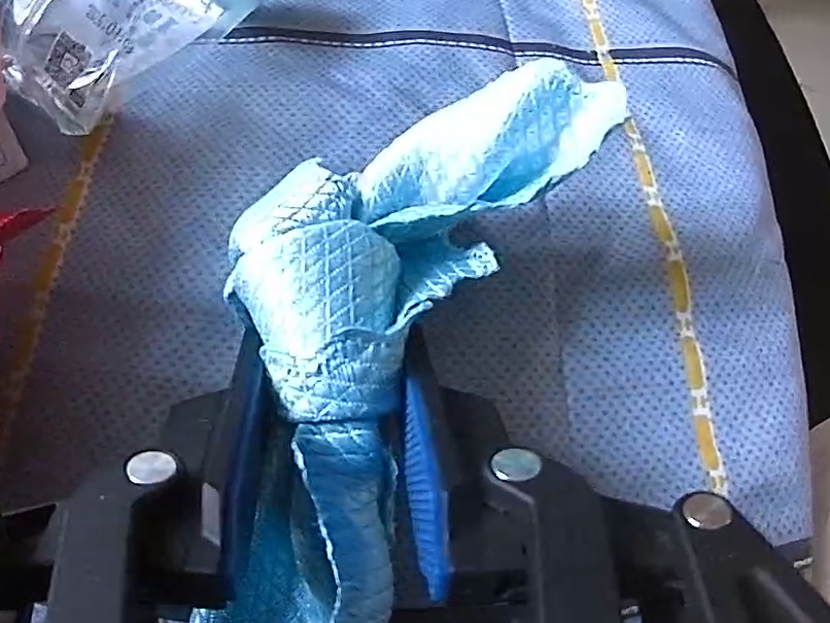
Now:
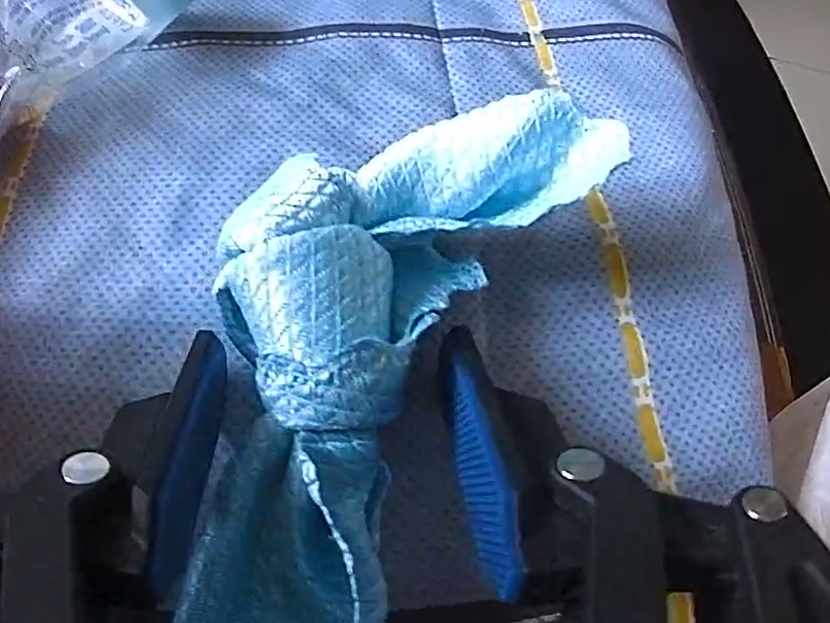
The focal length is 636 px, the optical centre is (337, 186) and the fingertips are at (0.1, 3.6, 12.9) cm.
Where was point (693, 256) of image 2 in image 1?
[749, 277]
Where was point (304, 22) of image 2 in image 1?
[382, 26]
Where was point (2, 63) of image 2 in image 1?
[98, 47]
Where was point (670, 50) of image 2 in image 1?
[728, 77]
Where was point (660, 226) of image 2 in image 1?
[719, 246]
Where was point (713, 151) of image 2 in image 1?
[766, 177]
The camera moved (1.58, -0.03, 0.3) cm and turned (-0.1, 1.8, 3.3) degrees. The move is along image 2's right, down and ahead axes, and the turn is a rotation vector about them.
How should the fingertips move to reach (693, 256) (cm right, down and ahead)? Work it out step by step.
Same point in image 1: (749, 277)
Lens distortion: too large to triangulate
Estimated depth ~ 14.6 cm
Right of the camera ~ 9.3 cm
Down from the camera ~ 1.8 cm
From the fingertips = (right, down, depth) - fingertips = (9.3, 1.8, 14.6) - (0.1, 3.6, 12.9) = (9.2, -1.8, 1.7) cm
Would the fingertips close on that exact spot? no
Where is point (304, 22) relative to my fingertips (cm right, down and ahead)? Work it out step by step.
Same point in image 1: (382, 26)
Lens distortion: small
Corrected for the turn = (382, 26) rotated by (0.1, -1.8, -3.3) degrees = (353, 23)
Parallax in x = 353 - 304 = 49 px
Pixels from centre = 353 - 337 = 16 px
Depth = (focal length * move right - pixels from centre * move ahead) / parallax = (636 * 1.58 - 16 * 0.3) / 49 = (1004.88 - 4.8) / 49 = 1000.08 / 49 = 20.4 cm
Right of the camera ~ -1.1 cm
Down from the camera ~ -5.4 cm
From the fingertips = (right, down, depth) - fingertips = (-1.1, -5.4, 20.4) - (0.1, 3.6, 12.9) = (-1.2, -9.0, 7.5) cm
Would the fingertips close on that exact spot? no
